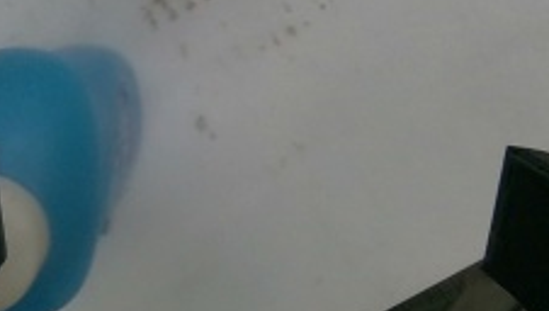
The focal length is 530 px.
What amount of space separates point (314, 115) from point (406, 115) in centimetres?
5.6

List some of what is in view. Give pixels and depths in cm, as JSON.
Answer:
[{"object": "bottle", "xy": [40, 151], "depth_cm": 13.8}]

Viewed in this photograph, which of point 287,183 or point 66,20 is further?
point 287,183

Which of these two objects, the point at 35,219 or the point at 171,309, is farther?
the point at 171,309

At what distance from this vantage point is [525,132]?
34.6cm

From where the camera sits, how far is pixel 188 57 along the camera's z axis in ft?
0.981

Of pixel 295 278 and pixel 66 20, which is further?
pixel 295 278

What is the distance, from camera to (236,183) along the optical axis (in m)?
0.319

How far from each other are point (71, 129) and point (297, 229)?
206mm

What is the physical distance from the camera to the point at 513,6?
328 millimetres

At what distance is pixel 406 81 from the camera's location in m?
0.326

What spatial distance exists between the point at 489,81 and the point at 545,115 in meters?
0.042

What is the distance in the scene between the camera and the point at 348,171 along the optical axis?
33.0 centimetres

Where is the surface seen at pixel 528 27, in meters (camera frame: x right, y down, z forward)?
(0.147, -0.076, 0.333)

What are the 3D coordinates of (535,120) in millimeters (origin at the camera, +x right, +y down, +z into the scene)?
(155, -22, 345)

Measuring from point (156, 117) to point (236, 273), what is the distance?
0.109m

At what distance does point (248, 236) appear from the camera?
327 mm

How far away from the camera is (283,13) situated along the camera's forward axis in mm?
304
